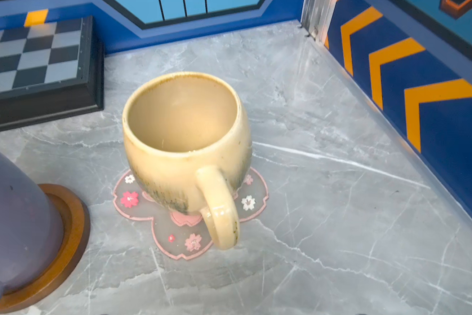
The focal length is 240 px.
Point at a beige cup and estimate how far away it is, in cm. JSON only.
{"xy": [187, 139], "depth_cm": 24.4}
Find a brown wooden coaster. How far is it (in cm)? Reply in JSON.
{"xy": [72, 209], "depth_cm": 22.7}
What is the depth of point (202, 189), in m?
0.16
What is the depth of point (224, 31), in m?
0.44
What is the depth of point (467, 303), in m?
0.19
